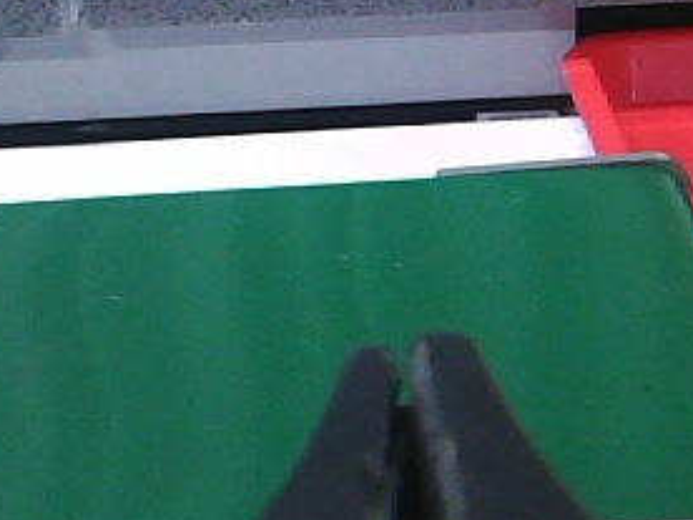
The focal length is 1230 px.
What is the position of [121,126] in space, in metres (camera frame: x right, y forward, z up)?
(-0.101, 0.558, 0.060)

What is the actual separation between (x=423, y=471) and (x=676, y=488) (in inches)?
7.10

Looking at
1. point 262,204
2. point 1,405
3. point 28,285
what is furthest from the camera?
point 262,204

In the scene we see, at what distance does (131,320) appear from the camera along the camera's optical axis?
1.060ft

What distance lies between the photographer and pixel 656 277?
1.049 ft

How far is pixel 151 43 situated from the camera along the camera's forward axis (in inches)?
20.85

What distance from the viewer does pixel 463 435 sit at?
95 millimetres

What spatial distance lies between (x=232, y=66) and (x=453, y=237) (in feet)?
0.738

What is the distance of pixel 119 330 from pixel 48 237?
53mm

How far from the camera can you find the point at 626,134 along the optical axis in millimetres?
517

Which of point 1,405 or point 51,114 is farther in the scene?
point 51,114

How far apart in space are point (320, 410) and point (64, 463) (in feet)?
0.186

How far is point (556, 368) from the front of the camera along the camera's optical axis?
0.294 metres

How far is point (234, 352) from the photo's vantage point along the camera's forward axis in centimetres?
30.8

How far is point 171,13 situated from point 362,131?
3.89 inches

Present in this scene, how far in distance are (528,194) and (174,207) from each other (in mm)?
104

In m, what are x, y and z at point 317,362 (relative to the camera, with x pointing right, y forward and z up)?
(-0.007, 0.303, -0.024)

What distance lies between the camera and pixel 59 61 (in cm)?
53.8

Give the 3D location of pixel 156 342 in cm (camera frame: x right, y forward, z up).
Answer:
(-4.7, 31.5, -2.0)

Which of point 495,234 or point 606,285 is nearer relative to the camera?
point 606,285

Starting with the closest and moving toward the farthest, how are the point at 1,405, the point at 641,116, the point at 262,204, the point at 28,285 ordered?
the point at 1,405, the point at 28,285, the point at 262,204, the point at 641,116

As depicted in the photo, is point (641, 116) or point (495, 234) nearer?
point (495, 234)

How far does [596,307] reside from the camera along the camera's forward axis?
1.023ft
